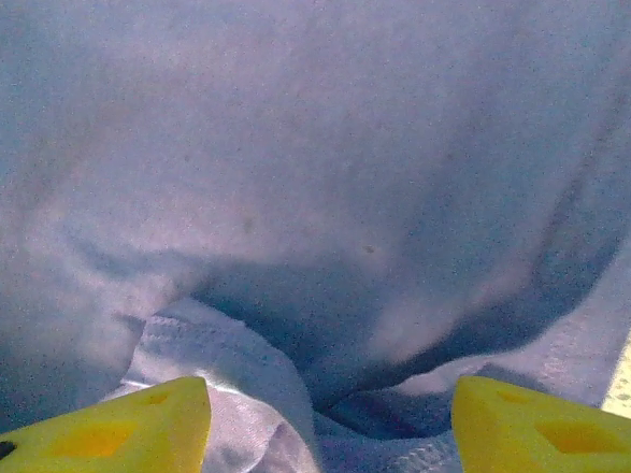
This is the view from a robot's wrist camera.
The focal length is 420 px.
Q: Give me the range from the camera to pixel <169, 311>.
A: 0.137 m
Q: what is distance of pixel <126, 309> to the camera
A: 0.155 m
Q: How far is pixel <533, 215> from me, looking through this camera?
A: 0.134 m
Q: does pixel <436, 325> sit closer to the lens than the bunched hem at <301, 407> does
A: nope
